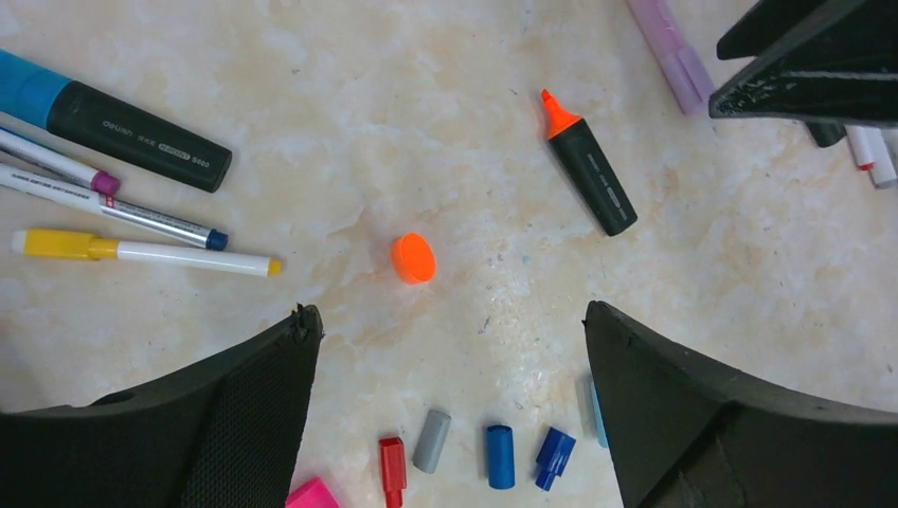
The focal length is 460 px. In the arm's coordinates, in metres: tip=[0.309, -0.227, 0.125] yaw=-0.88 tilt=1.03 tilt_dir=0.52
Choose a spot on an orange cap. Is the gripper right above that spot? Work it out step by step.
Orange cap: at (410, 253)
Going straight down, the gripper lands at: (402, 316)
Gap right in the picture ≈ -0.002 m
Gap up in the picture ≈ 0.031 m
Picture right, in the arm's axes = (cos(yaw), sin(yaw)) = (cos(-0.88), sin(-0.88)) = (0.637, -0.771)
Picture up, in the arm's axes = (-sin(yaw), cos(yaw)) = (0.771, 0.637)
Move = gap right × picture right + gap up × picture up = -0.002 × (0.637, -0.771) + 0.031 × (0.771, 0.637) = (0.023, 0.021) m
Target = tip + move = (0.309, -0.227) + (0.023, 0.021) = (0.332, -0.206) m
Length of the move = √(0.023² + 0.021²) = 0.031 m
Lined up (within 0.02 m)? 0.031 ≥ 0.02, so no
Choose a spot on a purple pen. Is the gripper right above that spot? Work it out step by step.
Purple pen: at (684, 71)
Going straight down, the gripper lands at: (402, 316)
Gap right in the picture ≈ 0.184 m
Gap up in the picture ≈ 0.164 m
Picture right, in the arm's axes = (cos(yaw), sin(yaw)) = (cos(-0.88), sin(-0.88)) = (0.637, -0.771)
Picture up, in the arm's axes = (-sin(yaw), cos(yaw)) = (0.771, 0.637)
Move = gap right × picture right + gap up × picture up = 0.184 × (0.637, -0.771) + 0.164 × (0.771, 0.637) = (0.244, -0.037) m
Target = tip + move = (0.309, -0.227) + (0.244, -0.037) = (0.553, -0.264) m
Length of the move = √(0.244² + (-0.037)²) = 0.247 m
Lined up (within 0.02 m)? 0.247 ≥ 0.02, so no
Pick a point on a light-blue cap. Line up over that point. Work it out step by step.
Light-blue cap: at (32, 85)
Going straight down, the gripper lands at: (402, 316)
Gap right in the picture ≈ -0.173 m
Gap up in the picture ≈ 0.101 m
Picture right, in the arm's axes = (cos(yaw), sin(yaw)) = (cos(-0.88), sin(-0.88)) = (0.637, -0.771)
Picture up, in the arm's axes = (-sin(yaw), cos(yaw)) = (0.771, 0.637)
Move = gap right × picture right + gap up × picture up = -0.173 × (0.637, -0.771) + 0.101 × (0.771, 0.637) = (-0.032, 0.198) m
Target = tip + move = (0.309, -0.227) + (-0.032, 0.198) = (0.277, -0.029) m
Length of the move = √((-0.032)² + 0.198²) = 0.201 m
Lined up before moving (within 0.02 m)? 0.201 ≥ 0.02, so no
